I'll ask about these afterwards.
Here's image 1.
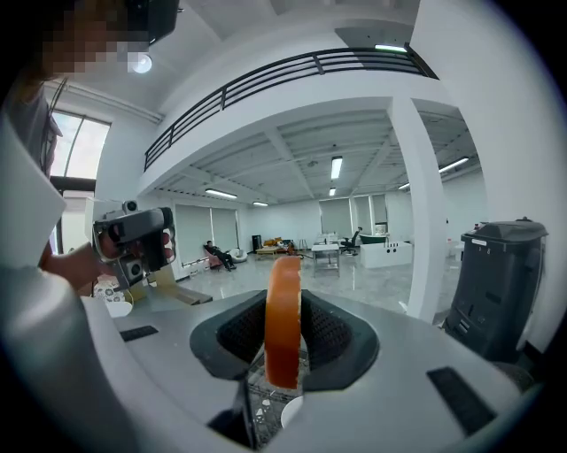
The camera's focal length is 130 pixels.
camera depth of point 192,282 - 3.37 m
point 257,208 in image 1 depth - 6.20 m
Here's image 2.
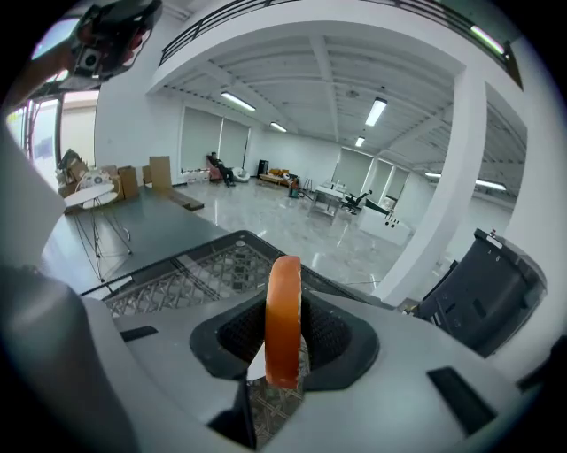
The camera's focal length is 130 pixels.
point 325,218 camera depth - 3.77 m
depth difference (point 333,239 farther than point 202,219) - 1.01 m
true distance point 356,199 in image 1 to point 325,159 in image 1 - 3.48 m
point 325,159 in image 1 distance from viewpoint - 2.76 m
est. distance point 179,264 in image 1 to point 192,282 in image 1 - 0.76 m
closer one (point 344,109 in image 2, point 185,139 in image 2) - Point 344,109 in image 2
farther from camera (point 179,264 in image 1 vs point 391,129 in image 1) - Point 179,264 in image 1
